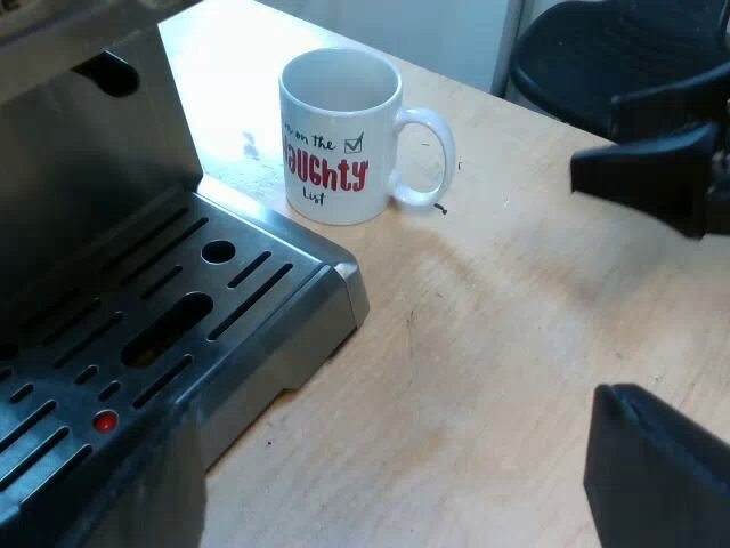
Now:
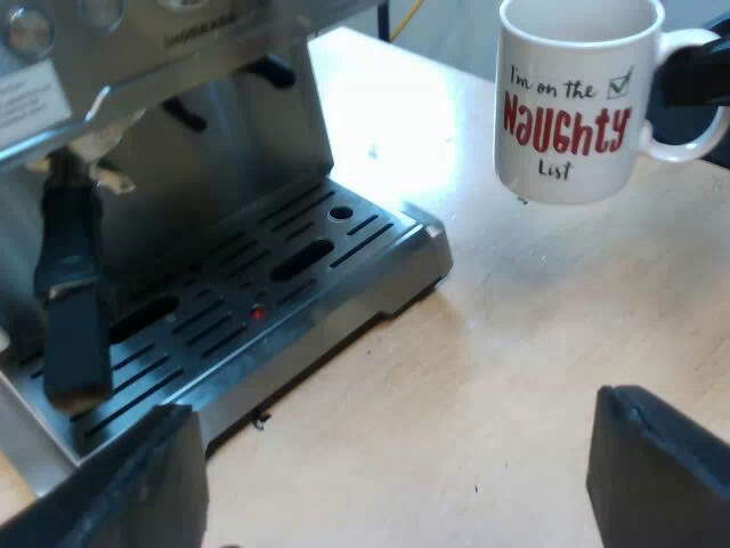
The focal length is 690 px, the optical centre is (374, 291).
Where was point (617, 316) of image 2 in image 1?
[570, 363]
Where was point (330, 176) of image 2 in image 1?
[198, 193]
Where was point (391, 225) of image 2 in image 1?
[290, 267]
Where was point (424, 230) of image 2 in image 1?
[333, 272]
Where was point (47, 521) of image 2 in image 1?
on the gripper
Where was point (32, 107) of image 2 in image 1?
out of view
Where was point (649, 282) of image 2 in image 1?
[599, 313]
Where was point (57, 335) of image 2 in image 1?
out of view
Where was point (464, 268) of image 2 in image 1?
[381, 307]
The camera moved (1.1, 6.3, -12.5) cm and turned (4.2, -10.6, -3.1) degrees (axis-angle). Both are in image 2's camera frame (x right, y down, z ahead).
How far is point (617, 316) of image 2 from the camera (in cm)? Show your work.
Match in image 1: (570, 363)
Lens distortion: small
With the camera's turn undone = (570, 363) rotated by (-4.2, 10.6, 3.1) degrees = (714, 437)
Shift in y = 437 - 316 = 121 px
Pixels from centre = 437 - 291 = 146 px
Depth = (focal length · move down - pixels from centre · move ahead) / shift = (690 · 6.3 - 146 · (-12.5)) / 121 = (4347 - (-1825)) / 121 = 6172 / 121 = 51.0 cm
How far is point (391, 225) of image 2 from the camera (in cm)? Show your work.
Match in image 1: (290, 267)
Lens distortion: small
With the camera's turn undone = (290, 267) rotated by (-4.2, 10.6, 3.1) degrees = (418, 317)
Shift in y = 317 - 225 = 92 px
Pixels from centre = 317 - 291 = 26 px
Depth = (focal length · move down - pixels from centre · move ahead) / shift = (690 · 6.3 - 26 · (-12.5)) / 92 = (4347 - (-325)) / 92 = 4672 / 92 = 50.8 cm
